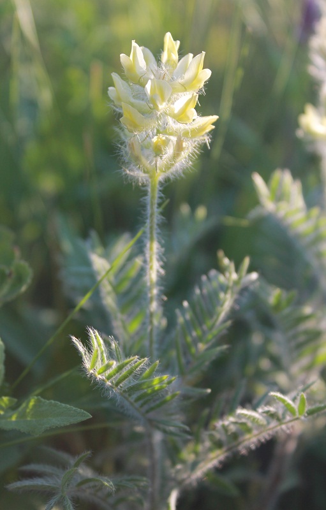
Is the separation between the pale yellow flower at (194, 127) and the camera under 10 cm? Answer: no
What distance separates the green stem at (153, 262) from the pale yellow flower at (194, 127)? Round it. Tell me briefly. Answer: Approximately 4 cm.
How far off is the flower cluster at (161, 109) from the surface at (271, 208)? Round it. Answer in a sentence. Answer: The distance is about 8 cm.
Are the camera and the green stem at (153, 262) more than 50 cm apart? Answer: no
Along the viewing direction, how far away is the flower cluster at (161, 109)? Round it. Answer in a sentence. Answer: It's 22 cm away.
